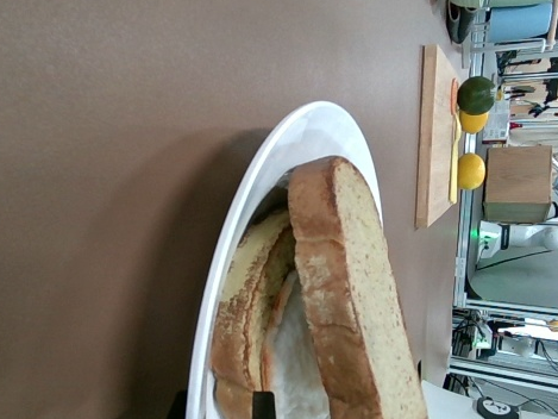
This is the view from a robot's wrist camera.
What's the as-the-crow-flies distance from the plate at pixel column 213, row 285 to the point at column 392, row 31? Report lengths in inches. My estimate is 15.4 in.
